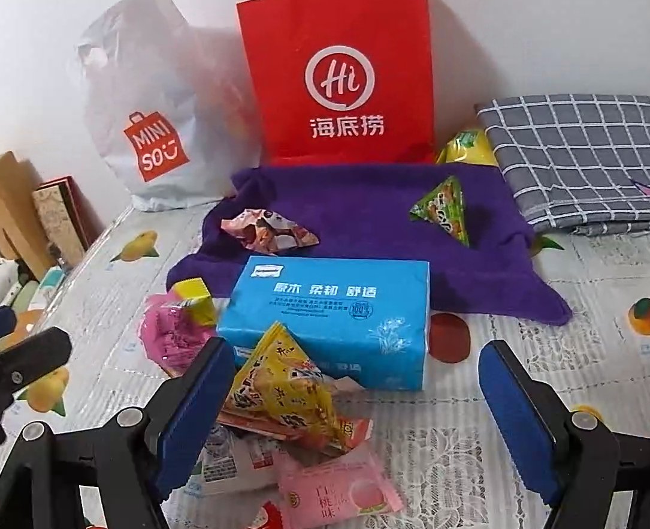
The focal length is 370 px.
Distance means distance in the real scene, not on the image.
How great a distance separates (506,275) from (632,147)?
361 mm

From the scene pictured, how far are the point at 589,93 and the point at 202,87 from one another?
0.582 m

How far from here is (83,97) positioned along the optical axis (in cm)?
40.8

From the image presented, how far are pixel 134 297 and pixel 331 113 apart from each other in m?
0.330

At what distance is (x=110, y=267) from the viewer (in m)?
0.448

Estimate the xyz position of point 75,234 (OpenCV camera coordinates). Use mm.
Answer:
(-610, -64, 748)

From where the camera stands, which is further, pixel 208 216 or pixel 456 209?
pixel 208 216

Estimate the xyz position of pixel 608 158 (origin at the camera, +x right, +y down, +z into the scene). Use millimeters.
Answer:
(394, -145, 387)

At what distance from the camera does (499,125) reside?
436 millimetres

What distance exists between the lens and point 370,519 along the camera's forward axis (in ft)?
0.633

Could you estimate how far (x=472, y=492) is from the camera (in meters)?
0.193

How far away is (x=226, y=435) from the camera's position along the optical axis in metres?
0.230

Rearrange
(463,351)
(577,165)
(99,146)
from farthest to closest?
(99,146) → (577,165) → (463,351)

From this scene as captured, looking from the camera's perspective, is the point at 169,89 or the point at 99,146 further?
the point at 99,146

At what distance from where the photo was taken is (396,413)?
25.2 centimetres

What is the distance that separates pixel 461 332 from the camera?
0.969ft

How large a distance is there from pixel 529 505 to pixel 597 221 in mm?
323

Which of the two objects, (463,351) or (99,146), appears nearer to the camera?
(463,351)

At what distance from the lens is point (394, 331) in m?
0.239

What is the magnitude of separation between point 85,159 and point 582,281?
2.984ft

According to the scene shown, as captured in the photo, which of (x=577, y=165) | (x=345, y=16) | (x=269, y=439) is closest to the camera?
(x=269, y=439)

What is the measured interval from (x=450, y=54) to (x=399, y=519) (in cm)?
54.6

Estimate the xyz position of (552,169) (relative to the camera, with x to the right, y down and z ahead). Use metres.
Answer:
(0.281, -0.117, 0.386)
